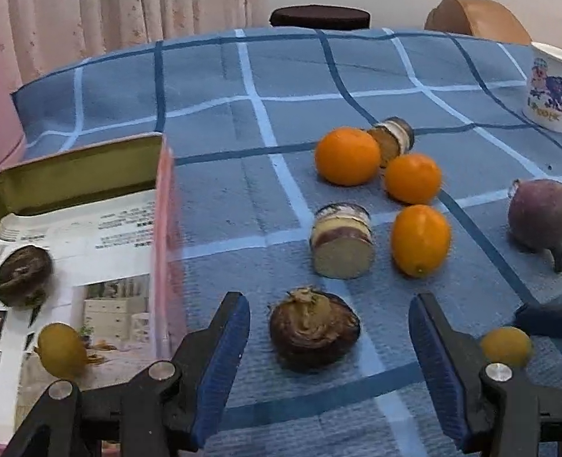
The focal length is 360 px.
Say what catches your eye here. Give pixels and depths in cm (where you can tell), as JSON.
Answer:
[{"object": "blue checked tablecloth", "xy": [229, 96], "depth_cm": 37.5}, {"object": "pink tin", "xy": [167, 214], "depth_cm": 18.8}, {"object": "dark brown water chestnut", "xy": [314, 328]}]

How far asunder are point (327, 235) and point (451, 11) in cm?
167.8

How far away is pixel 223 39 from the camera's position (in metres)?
0.400

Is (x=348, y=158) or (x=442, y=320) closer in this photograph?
(x=442, y=320)

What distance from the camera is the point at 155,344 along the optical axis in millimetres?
120

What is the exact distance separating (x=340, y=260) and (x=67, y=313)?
0.157 metres

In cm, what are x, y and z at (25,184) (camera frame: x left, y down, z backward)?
(20.4, -3.0, -23.3)

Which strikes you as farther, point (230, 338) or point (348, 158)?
point (348, 158)

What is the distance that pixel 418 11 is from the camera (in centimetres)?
211.0

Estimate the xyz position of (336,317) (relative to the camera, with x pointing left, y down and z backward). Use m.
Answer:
(-0.023, 0.039, -0.153)

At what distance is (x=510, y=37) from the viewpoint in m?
1.074

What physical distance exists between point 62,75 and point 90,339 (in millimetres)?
359

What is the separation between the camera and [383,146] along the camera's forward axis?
0.257 metres

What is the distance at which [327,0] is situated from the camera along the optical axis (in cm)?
222.0

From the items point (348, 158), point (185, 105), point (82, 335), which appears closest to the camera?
point (82, 335)

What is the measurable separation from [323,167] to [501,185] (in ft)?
0.487

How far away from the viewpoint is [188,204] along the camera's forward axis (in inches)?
9.83

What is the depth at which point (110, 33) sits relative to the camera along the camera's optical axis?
3.786 feet
